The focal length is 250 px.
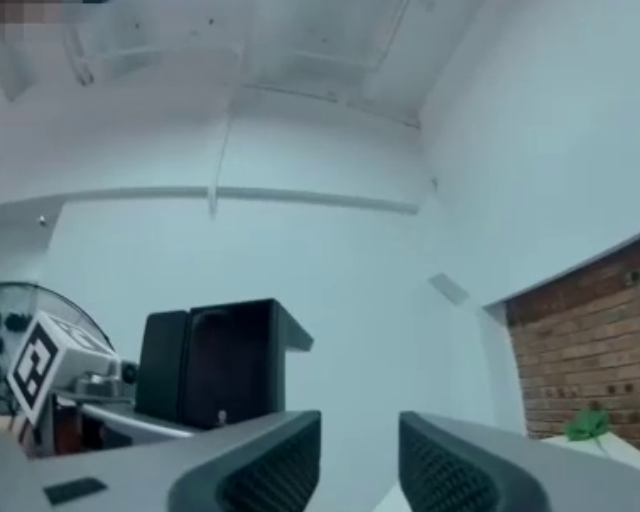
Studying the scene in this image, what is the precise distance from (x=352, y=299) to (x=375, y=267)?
240mm

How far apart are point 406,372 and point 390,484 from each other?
54.7 cm

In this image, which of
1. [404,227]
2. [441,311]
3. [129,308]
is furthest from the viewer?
[404,227]

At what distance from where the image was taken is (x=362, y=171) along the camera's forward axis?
1610 mm

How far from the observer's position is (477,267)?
1.243 metres

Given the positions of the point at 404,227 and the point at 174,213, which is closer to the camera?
the point at 174,213

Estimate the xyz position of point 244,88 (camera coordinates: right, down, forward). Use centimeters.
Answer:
(-60.7, -128.9, 181.1)

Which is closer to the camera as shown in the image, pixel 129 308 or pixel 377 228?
pixel 129 308

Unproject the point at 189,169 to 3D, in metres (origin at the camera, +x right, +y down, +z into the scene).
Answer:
(-0.757, -0.505, 1.414)

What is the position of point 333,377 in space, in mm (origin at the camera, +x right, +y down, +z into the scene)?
(53, 555, 1083)

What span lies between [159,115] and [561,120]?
2.303m

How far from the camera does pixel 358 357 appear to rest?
1143 mm

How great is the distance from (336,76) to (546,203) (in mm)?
1820

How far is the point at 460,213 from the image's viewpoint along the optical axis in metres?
1.407

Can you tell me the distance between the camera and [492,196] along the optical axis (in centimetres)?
114.9

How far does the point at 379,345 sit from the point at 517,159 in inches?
45.19

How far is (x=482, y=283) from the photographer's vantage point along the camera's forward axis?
3.935 ft

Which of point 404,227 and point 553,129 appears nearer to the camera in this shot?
point 553,129

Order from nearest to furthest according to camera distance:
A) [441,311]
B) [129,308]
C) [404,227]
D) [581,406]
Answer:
1. [581,406]
2. [129,308]
3. [441,311]
4. [404,227]

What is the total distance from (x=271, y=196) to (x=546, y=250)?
1.408 m

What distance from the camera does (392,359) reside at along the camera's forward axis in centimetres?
115.9

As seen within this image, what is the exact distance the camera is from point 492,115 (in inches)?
44.71

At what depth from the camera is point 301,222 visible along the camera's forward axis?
143.2 centimetres
